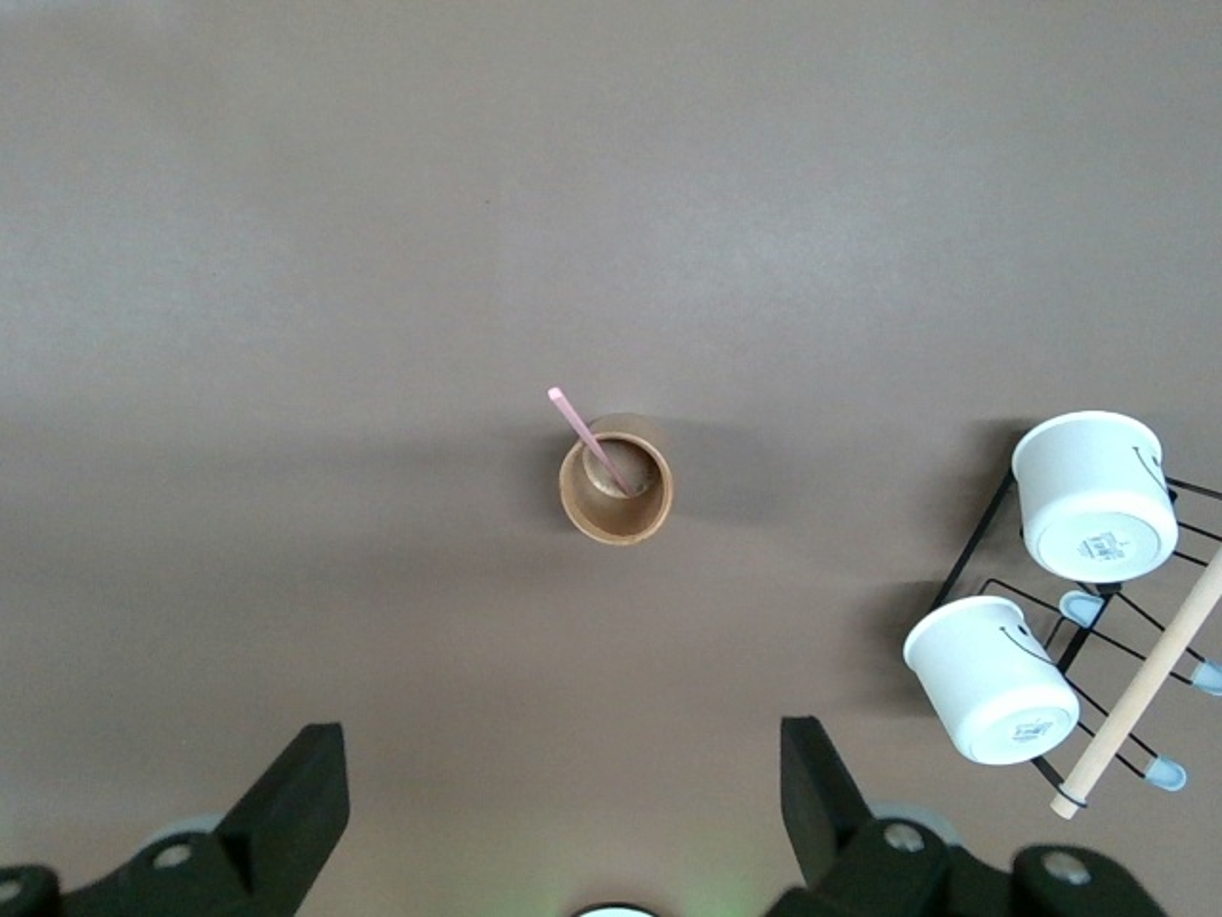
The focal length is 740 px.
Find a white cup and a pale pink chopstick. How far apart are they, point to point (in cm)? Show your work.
White cup: pixel (1003, 702), depth: about 49.0 cm
Pale pink chopstick: pixel (583, 434), depth: about 50.2 cm
Difference across the image: about 33.3 cm
Depth difference = 50.2 - 49.0 = 1.2 cm
Straight-line distance = sqrt(difference across the image^2 + depth difference^2) = sqrt(33.3^2 + 1.2^2) = 33.3 cm
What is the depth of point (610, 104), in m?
0.586
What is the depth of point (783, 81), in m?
0.575
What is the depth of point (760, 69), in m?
0.575
